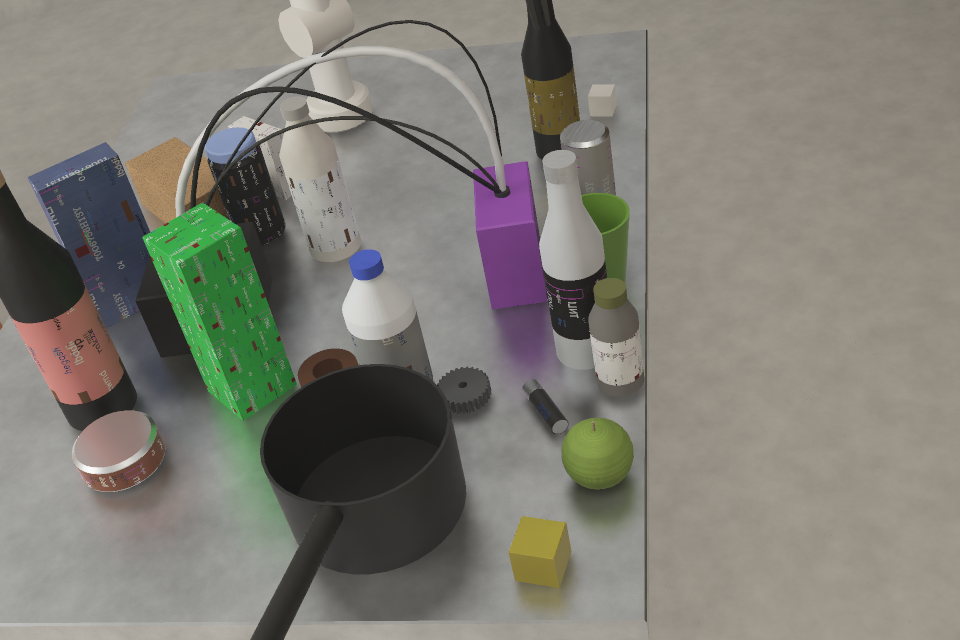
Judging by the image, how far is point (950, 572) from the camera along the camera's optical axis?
1726mm

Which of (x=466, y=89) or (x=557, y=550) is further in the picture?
(x=466, y=89)

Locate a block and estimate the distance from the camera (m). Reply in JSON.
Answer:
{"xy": [540, 551], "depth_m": 0.980}

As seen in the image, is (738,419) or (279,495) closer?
(279,495)

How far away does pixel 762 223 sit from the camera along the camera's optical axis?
95.00 inches

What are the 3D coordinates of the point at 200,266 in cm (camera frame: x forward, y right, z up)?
(110.2, -25.8, 4.9)

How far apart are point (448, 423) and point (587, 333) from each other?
0.660ft

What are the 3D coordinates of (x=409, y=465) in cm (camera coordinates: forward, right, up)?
(112.6, -6.6, -13.7)

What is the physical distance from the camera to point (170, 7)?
3710mm

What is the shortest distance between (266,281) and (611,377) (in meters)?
0.442

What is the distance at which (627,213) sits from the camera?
1.226 meters

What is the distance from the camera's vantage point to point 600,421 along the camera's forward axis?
105.5 cm

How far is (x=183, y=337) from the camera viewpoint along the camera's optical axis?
1296 millimetres

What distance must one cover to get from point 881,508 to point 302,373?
1028 millimetres

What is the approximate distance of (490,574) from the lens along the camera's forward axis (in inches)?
40.13

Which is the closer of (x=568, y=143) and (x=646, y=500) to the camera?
(x=646, y=500)

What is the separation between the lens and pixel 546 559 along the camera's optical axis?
975 mm

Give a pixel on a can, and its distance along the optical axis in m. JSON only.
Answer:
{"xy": [118, 451], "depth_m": 1.160}

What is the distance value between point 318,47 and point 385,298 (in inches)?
22.20
